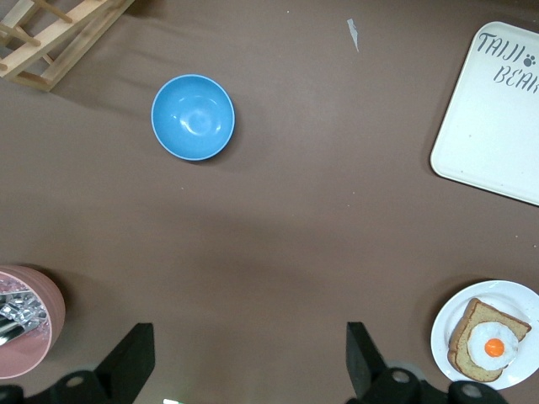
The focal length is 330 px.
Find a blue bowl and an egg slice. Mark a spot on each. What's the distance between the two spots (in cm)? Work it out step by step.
Blue bowl: at (191, 108), depth ~ 54.9 cm
Egg slice: at (493, 344), depth ~ 57.9 cm
Offset across the image ~ 67.3 cm
Depth offset = 57.9 - 54.9 = 3.0 cm
Total distance = sqrt(offset across the image**2 + depth offset**2) = sqrt(67.3**2 + 3.0**2) = 67.4 cm
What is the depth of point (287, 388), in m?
0.65
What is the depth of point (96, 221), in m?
0.60
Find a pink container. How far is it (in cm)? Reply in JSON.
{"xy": [23, 353], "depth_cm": 59.1}
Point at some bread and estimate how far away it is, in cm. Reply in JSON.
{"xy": [477, 311], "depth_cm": 57.4}
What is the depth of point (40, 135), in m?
0.57
